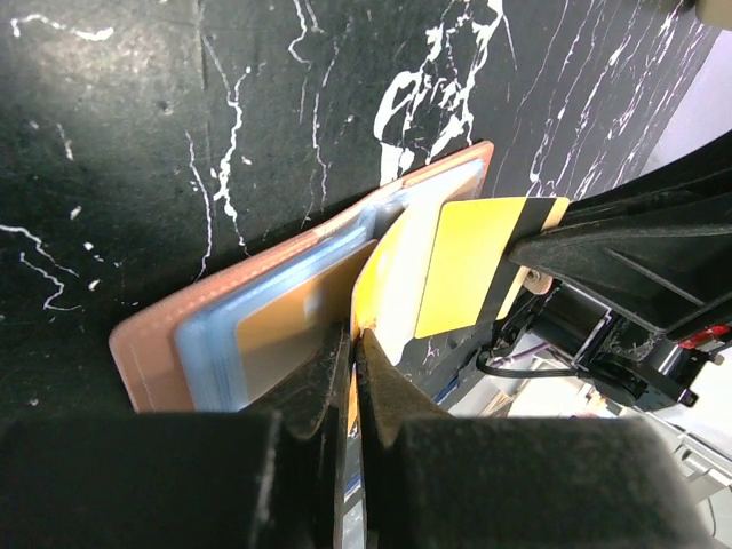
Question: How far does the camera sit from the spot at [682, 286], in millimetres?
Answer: Roughly 183 mm from the viewpoint.

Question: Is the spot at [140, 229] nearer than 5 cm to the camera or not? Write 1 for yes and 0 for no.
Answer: 0

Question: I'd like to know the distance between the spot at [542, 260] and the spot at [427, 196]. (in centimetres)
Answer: About 6.7 cm.

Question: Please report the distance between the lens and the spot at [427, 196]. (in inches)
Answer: 6.4 in from the camera.

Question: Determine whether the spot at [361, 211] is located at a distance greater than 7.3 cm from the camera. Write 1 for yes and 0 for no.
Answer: 1

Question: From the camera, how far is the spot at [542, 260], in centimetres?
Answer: Close to 19.5 cm.

